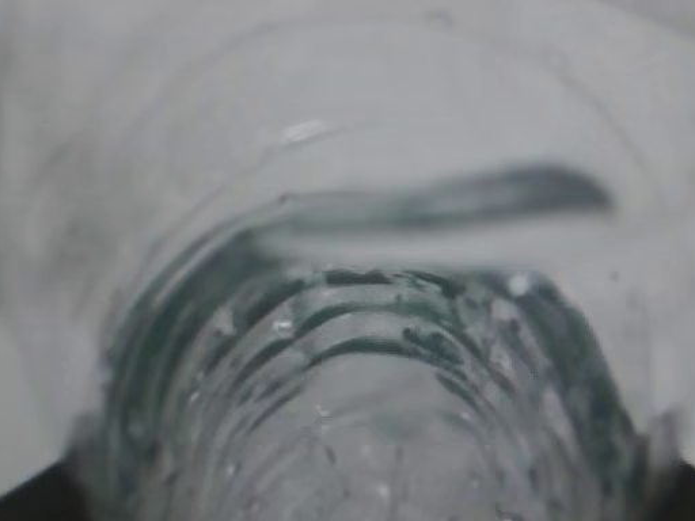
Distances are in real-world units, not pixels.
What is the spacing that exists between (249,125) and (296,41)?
0.209ft

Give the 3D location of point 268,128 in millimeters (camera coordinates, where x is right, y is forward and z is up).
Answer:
(-33, 279, 56)

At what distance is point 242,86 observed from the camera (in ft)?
0.963

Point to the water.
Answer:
(378,468)

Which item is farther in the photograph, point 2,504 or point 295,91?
point 295,91

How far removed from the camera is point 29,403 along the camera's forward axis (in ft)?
0.640

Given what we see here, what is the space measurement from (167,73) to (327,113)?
7.4cm

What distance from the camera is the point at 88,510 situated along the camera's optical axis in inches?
2.81

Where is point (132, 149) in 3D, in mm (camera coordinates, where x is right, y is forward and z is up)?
(-85, 264, 44)

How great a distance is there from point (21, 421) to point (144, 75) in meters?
0.164

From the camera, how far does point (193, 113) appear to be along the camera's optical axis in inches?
11.05

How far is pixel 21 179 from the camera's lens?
0.252m

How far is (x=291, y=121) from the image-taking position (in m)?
0.283

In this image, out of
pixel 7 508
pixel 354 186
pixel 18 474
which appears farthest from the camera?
pixel 354 186

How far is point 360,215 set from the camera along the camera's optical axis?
268 mm

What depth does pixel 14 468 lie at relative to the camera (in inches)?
7.20

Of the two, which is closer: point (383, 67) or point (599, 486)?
point (599, 486)

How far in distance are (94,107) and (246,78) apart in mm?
65
